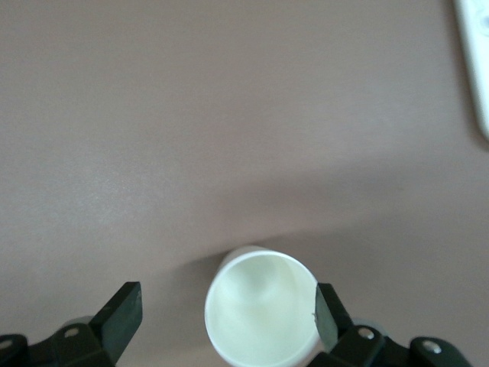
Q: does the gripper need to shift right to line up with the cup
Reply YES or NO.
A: YES
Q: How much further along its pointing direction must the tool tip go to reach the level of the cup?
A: 10.0 cm
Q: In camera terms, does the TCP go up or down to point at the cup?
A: down
